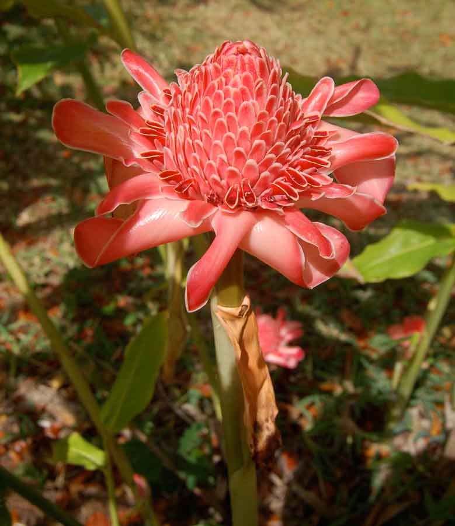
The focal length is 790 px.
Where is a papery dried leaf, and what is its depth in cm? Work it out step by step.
Location: (252, 380)
Opposite edges: (237, 307), (268, 459)
Size in pixels = sqrt((268 - 237)**2 + (459 - 307)**2) = 155 px
True size ~ 7.2 cm
Depth = focal length * true size / size in pixels = 790 * 7.2 / 155 = 36.7 cm
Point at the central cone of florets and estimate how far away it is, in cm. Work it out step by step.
Location: (242, 134)
Opposite edges: (181, 71), (300, 194)
Size in pixels = sqrt((300 - 181)**2 + (194 - 71)**2) = 171 px
True size ~ 7.7 cm
Depth = focal length * true size / size in pixels = 790 * 7.7 / 171 = 35.6 cm
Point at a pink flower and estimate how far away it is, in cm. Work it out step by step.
Location: (230, 166)
Opposite edges: (57, 136), (393, 173)
Size in pixels = sqrt((393 - 57)**2 + (173 - 136)**2) = 338 px
True size ~ 15.2 cm
Depth = focal length * true size / size in pixels = 790 * 15.2 / 338 = 35.5 cm
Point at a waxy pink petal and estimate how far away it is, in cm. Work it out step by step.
Location: (132, 232)
Opposite edges: (76, 247), (207, 221)
Size in pixels = sqrt((207 - 76)**2 + (247 - 221)**2) = 134 px
True size ~ 5.7 cm
Depth = focal length * true size / size in pixels = 790 * 5.7 / 134 = 33.6 cm
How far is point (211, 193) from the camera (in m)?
0.358
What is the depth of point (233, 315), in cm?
36.6
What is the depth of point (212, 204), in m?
0.357
